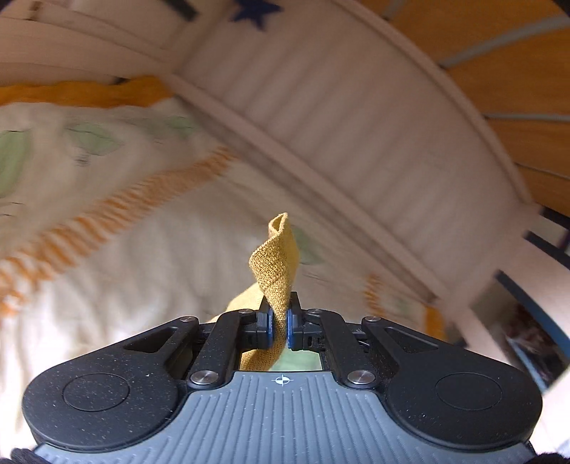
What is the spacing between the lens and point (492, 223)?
3.736ft

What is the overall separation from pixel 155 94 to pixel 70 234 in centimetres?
78.1

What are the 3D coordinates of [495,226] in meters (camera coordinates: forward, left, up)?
(1.142, -1.207, 0.072)

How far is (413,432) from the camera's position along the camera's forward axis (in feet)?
0.13

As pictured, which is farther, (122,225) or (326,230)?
(326,230)

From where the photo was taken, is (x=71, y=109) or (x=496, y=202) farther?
(x=496, y=202)

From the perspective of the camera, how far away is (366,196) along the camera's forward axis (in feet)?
3.83

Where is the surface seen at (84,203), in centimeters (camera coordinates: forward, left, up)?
(42.8, 40.1, 7.1)

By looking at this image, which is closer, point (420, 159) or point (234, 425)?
point (234, 425)

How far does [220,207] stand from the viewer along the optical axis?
82.3 cm

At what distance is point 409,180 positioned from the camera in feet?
3.68

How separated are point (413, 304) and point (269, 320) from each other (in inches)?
51.35

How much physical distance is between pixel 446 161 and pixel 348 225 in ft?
1.95

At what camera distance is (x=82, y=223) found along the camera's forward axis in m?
0.40

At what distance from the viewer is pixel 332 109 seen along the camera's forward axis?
1.04 m

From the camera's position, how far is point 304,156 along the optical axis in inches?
44.28

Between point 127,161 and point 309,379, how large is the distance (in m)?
0.68

